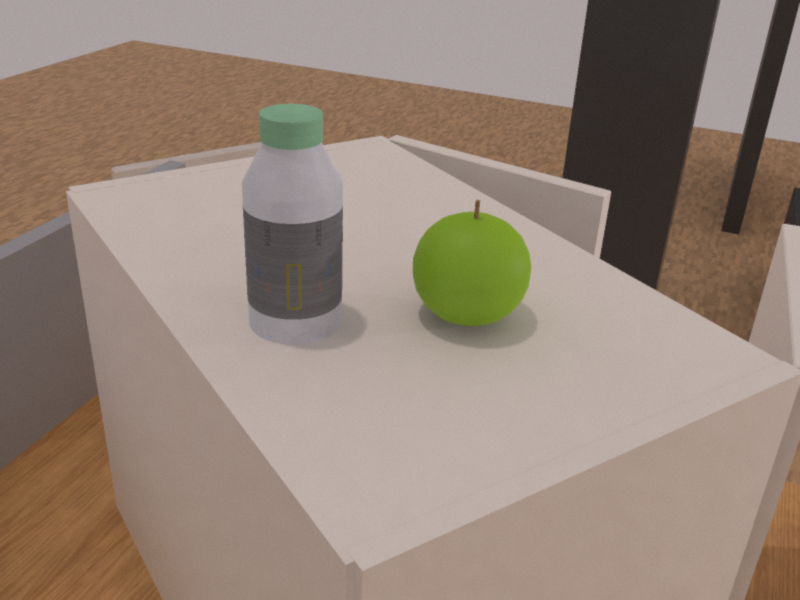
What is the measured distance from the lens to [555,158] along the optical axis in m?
4.289

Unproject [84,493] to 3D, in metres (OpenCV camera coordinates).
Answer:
(-0.280, 0.172, 0.756)

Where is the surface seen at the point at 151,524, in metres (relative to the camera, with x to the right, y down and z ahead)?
(-0.182, 0.164, 0.622)

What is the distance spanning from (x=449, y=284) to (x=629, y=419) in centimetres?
10.9

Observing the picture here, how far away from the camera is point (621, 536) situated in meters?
0.405

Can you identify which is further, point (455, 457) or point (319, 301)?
point (319, 301)

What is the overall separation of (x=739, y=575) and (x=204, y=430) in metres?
0.329

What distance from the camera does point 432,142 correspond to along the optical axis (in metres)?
4.423

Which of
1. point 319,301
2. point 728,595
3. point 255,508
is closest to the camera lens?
point 255,508

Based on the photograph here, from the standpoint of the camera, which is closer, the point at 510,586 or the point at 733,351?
the point at 510,586

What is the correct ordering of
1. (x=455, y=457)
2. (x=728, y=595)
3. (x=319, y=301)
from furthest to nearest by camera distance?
(x=728, y=595) > (x=319, y=301) > (x=455, y=457)

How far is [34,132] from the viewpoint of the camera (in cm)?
429.7

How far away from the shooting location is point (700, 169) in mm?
4238

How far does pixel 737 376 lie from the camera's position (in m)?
0.429

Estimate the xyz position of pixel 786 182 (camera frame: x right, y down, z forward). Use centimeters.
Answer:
(187.7, -57.1, 412.9)

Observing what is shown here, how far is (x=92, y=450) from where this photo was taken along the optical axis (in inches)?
31.75

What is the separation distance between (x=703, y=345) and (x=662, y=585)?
0.130m

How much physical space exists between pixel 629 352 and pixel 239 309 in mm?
210

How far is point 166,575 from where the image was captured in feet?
2.031

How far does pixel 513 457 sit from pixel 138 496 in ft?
1.235

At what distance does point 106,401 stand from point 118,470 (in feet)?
0.217

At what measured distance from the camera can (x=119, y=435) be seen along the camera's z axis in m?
0.648
